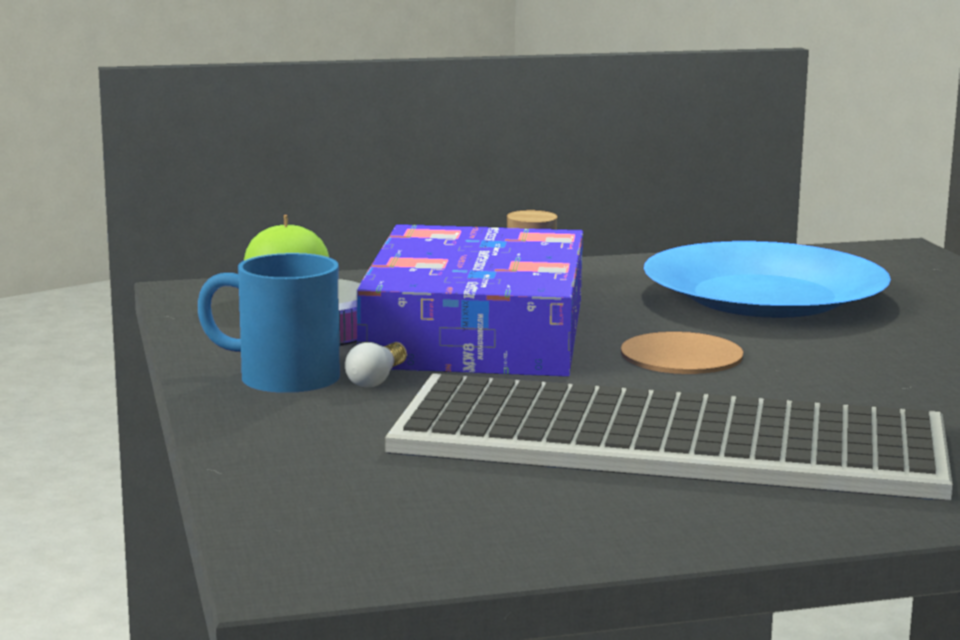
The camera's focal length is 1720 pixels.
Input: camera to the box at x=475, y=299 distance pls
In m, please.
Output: 1.27
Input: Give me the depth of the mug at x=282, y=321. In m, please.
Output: 1.23
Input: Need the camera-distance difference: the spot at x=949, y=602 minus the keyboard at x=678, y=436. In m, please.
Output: 0.65
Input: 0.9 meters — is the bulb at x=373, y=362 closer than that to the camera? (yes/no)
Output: no
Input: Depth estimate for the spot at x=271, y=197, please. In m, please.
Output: 1.85
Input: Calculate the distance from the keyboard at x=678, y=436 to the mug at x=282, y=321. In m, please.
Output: 0.30
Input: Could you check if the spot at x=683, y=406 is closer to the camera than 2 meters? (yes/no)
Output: yes
